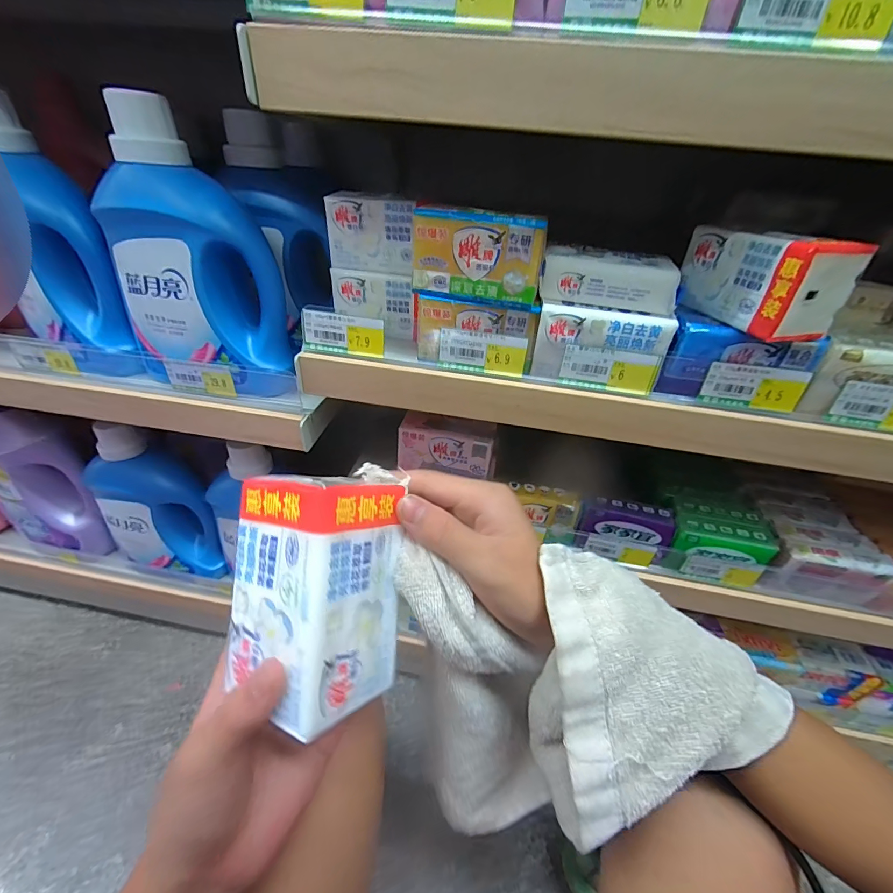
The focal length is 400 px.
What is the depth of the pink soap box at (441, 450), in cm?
46.6
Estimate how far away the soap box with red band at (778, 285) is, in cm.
32.4
